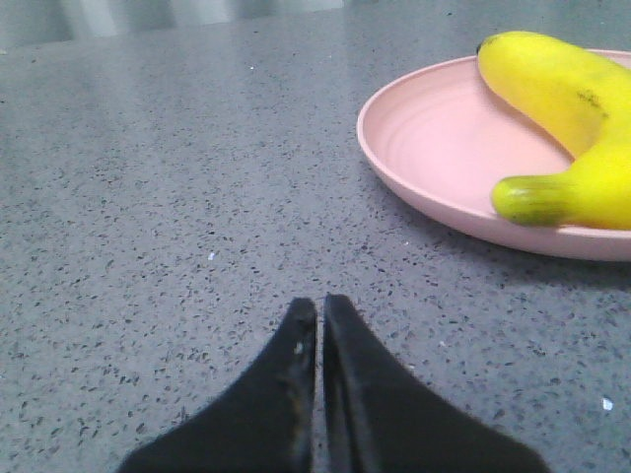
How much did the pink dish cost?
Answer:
The photo doesn't show what the dish cost.
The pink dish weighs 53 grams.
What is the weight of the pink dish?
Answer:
The pink dish weighs 53 grams.
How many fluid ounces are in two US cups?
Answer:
16 fluid ounces
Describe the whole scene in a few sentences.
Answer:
A speckled grey surface fills most of the view. On the right, partly cut off by the edge of the photo, is a shallow pink dish with a yellow, green-tipped banana in it. A blurry dark gripper reaches in from the bottom.
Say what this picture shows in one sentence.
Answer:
A pink dish holding a yellow banana sits on a speckled grey surface, with a dark gripper at the bottom of the view.
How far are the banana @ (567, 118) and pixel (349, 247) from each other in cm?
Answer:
Straight line: 12.2 centimetres.
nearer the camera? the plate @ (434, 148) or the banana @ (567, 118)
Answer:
The banana, by the look of it.
